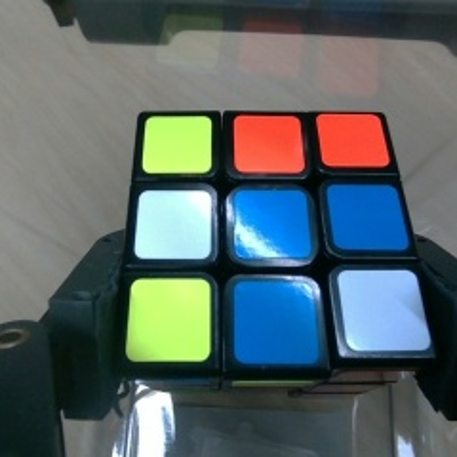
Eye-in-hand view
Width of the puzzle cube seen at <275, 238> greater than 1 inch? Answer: yes
